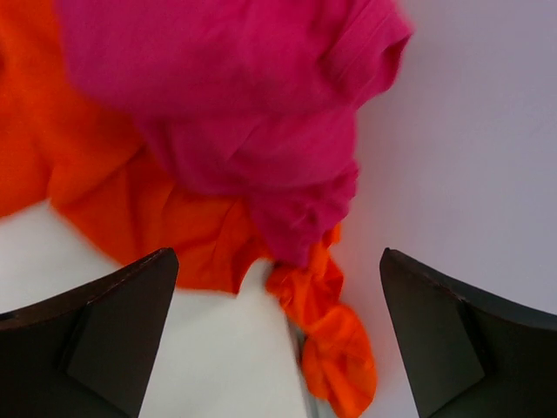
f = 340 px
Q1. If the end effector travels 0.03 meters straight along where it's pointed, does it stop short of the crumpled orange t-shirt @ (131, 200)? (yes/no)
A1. yes

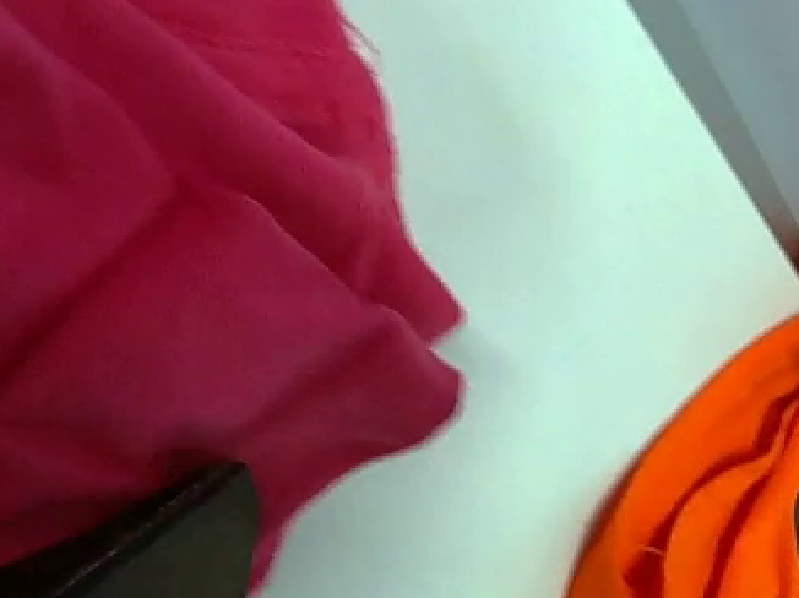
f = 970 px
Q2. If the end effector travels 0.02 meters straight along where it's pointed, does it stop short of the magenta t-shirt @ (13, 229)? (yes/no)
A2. no

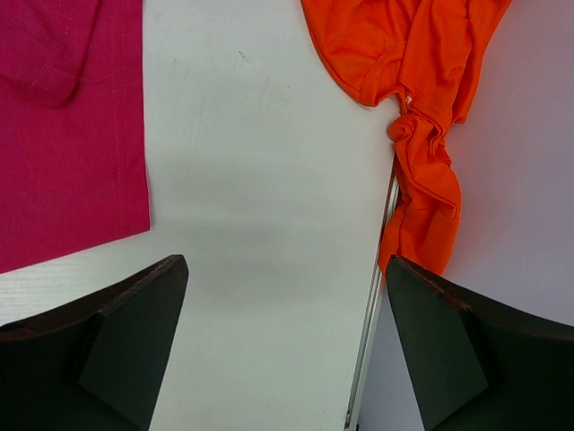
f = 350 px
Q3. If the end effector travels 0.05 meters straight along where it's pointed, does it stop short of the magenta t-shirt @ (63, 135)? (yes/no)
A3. yes

